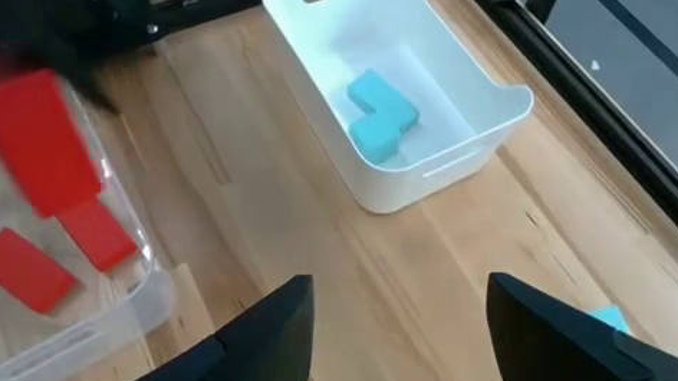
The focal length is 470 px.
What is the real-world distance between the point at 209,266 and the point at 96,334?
9.0cm

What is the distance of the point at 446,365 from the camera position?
317mm

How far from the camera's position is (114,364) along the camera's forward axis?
313 millimetres

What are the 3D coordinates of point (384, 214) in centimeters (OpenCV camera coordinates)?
(3.7, 2.0, 37.4)

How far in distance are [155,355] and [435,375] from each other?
192 mm

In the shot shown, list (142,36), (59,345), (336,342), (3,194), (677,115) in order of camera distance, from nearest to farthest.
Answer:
(59,345)
(336,342)
(3,194)
(142,36)
(677,115)

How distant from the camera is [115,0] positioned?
42.4 cm

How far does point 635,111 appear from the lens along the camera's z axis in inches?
63.14

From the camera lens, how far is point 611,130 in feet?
1.350

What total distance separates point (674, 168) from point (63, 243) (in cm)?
50.1

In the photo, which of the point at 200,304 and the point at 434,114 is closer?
the point at 200,304

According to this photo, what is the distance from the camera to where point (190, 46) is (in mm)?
456

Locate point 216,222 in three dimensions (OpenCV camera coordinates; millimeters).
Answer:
(-95, 25, 366)

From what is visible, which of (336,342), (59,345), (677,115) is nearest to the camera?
(59,345)

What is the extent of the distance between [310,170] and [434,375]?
0.615 feet

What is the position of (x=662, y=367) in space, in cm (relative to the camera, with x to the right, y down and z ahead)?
(4.4, 2.4, 5.9)

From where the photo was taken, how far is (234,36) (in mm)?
464

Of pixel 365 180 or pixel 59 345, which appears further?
pixel 365 180

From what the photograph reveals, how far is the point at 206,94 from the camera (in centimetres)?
42.8

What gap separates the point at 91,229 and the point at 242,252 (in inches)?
4.17

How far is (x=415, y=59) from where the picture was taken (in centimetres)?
44.8

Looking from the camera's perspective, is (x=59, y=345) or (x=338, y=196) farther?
(x=338, y=196)

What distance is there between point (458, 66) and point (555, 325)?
0.360 meters
